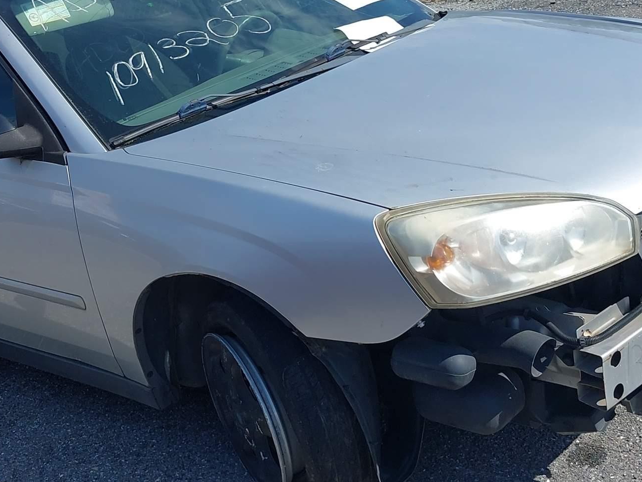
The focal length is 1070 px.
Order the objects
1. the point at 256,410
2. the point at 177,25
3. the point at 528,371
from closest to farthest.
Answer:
the point at 528,371 < the point at 256,410 < the point at 177,25

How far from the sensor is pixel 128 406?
420cm

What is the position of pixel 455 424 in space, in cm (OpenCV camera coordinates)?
(35, 48, 282)

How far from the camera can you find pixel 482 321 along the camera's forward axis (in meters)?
2.77

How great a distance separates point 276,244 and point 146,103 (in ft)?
3.01

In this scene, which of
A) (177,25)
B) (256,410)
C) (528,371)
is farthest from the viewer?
(177,25)

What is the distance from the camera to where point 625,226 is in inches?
109

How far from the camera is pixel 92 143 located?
3.38 m

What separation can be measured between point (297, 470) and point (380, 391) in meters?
0.38

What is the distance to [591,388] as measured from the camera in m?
2.71

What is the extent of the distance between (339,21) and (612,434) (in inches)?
70.4

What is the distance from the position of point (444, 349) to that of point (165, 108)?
1.34 m

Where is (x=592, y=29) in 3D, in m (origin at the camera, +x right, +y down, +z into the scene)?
(0.99, -0.77, 3.95)

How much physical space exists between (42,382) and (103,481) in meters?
0.99

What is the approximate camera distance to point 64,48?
3.62 m

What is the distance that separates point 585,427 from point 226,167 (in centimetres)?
122

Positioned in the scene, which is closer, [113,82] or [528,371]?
[528,371]

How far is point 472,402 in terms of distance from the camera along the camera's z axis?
278 cm

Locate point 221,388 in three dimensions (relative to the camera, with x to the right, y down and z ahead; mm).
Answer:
(-312, 460, 3328)

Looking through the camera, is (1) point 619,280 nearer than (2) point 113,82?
Yes

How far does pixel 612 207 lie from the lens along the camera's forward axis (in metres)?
2.76

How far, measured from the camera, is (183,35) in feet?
12.4

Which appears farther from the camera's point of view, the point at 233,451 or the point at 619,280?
the point at 233,451
